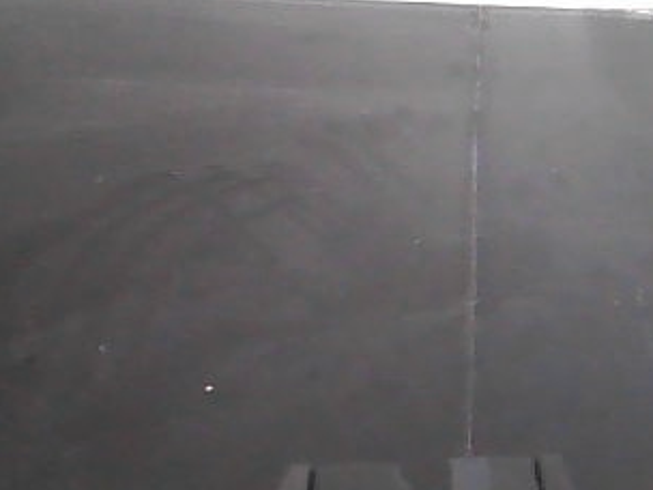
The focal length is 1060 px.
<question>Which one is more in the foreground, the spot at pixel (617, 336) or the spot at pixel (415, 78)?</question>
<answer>The spot at pixel (617, 336).</answer>
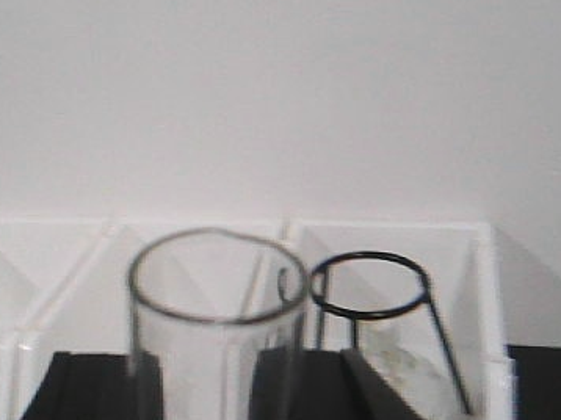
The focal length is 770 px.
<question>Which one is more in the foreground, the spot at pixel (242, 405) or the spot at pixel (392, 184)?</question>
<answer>The spot at pixel (242, 405).</answer>
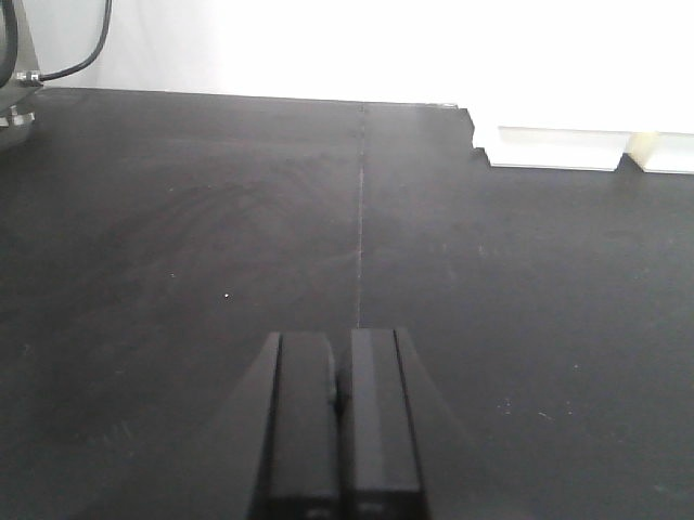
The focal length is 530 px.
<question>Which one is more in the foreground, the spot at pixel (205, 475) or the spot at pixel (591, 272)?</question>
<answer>The spot at pixel (205, 475).</answer>
